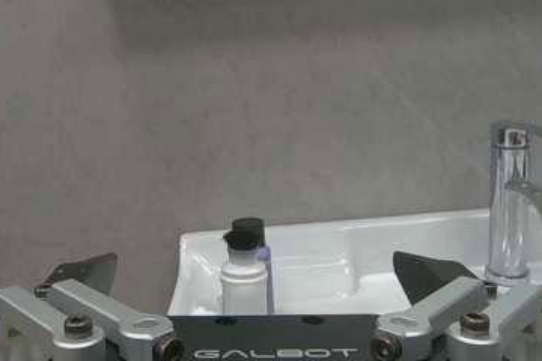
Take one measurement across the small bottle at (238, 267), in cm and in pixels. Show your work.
True span ≈ 3.9 cm
Endpoints: (221, 268), (266, 266)
Span in the image = sqrt((266 - 221)^2 + (268 - 266)^2) = 45 px
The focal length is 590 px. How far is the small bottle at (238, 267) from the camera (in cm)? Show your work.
Distance = focal length * true span / span in the image = 590 * 3.9 / 45 = 51.1 cm
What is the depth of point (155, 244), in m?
0.778
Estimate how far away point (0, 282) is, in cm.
78.4
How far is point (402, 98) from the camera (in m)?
0.749
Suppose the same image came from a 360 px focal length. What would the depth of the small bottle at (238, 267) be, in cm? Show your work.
Distance = focal length * true span / span in the image = 360 * 3.9 / 45 = 31.2 cm
